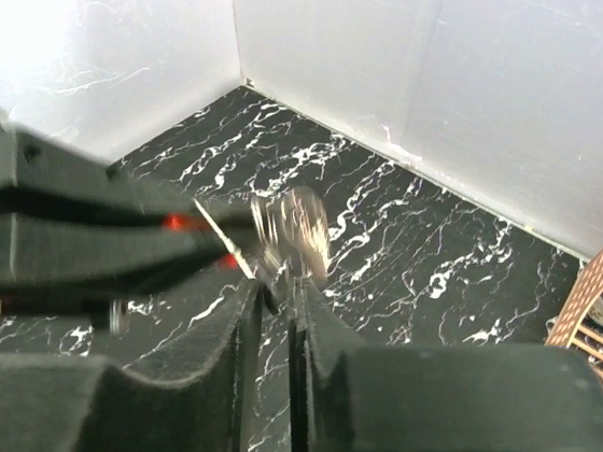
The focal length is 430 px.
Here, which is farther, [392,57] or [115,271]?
[392,57]

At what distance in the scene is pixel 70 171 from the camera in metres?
0.163

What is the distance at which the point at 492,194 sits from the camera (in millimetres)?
691

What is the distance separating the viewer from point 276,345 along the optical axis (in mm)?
531

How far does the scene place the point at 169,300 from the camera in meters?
0.571

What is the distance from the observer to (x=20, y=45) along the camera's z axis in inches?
22.73

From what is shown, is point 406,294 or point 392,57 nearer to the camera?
point 406,294

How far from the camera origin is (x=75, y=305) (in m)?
0.189

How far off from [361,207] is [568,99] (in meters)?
0.313

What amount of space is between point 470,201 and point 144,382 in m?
0.718

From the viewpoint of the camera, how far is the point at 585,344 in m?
0.528

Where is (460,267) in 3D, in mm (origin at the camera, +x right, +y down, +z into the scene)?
(229, 60, 611)

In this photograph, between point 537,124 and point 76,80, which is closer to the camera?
point 537,124

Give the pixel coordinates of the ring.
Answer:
[299,235]

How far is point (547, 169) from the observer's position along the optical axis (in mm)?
615

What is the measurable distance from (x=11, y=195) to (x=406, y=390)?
0.163m

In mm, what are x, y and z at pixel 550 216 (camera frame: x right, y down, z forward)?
(383, -14, 649)
